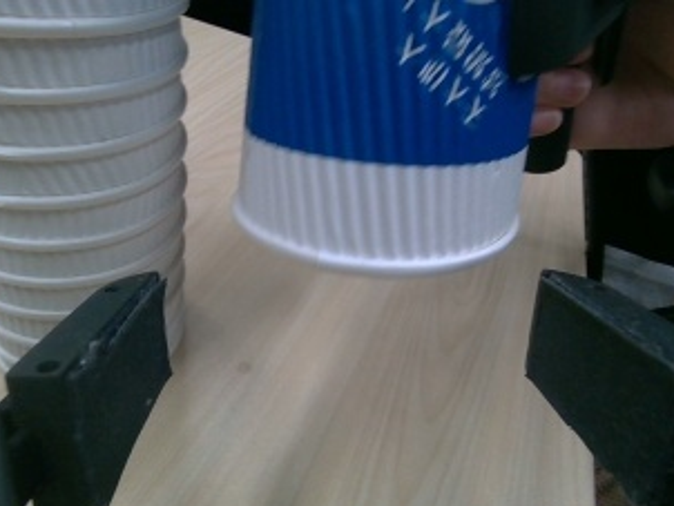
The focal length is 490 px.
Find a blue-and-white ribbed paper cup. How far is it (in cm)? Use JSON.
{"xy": [389, 114], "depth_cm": 9.1}
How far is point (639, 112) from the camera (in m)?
0.205
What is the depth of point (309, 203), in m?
0.102
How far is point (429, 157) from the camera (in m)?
0.094
